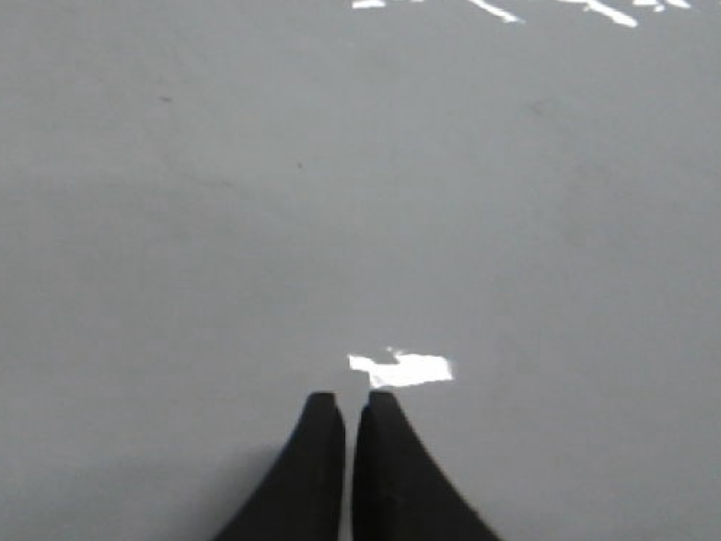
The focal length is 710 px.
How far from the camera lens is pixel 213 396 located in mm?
147

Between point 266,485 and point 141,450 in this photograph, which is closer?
point 266,485

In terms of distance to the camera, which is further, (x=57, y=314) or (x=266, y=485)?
(x=57, y=314)

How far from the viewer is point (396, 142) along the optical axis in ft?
0.498

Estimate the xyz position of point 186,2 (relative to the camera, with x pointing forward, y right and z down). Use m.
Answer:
(0.150, -0.037, -0.057)

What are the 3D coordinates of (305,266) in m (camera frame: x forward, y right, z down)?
(0.149, -0.012, -0.001)

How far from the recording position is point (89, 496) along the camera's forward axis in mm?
144

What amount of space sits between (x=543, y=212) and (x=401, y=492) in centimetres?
8.6

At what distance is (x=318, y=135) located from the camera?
0.151 m

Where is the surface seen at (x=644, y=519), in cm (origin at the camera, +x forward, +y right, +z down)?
(15.3, 5.9, 5.2)

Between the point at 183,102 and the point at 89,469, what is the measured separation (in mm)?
77

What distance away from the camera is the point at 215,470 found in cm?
14.6

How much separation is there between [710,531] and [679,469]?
0.014 meters

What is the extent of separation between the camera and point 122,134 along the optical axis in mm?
148

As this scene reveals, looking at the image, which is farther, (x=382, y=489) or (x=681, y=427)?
(x=681, y=427)

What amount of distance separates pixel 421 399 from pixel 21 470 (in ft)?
0.265

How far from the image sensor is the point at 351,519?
0.341ft

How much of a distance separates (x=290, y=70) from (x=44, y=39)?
51 millimetres

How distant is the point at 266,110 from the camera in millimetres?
150

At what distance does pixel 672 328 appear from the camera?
0.154 m

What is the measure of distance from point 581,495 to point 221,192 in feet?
0.321
